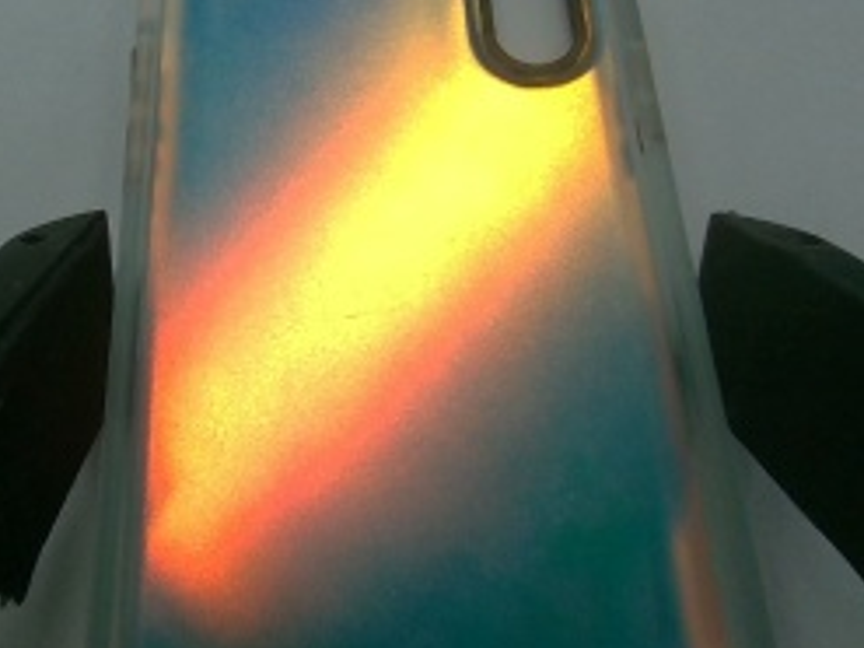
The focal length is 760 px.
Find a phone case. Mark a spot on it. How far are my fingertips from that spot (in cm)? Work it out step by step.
Where the fingertips would meet: at (393, 262), depth ≈ 11.2 cm
Phone case: at (421, 485), depth ≈ 8.3 cm
Ahead = object depth − fingertip depth = 8.3 − 11.2 = -2.9 cm
Right of the fingertips ≈ 0.1 cm
Down from the fingertips ≈ 2.4 cm
Total distance = √(ahead² + right² + down²) = √((-2.9)² + 0.1² + 2.4²) = 3.8 cm
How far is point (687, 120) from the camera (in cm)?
11.7
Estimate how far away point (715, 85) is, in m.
0.119
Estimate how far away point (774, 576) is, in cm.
8.0
